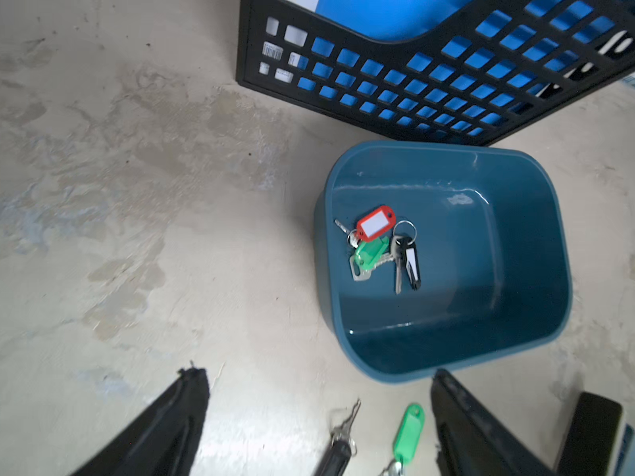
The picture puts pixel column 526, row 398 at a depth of 30.3 centimetres.
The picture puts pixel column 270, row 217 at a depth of 23.4 centimetres.
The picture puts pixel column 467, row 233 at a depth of 29.7 centimetres.
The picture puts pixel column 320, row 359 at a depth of 23.5 centimetres.
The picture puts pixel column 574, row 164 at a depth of 37.7 centimetres.
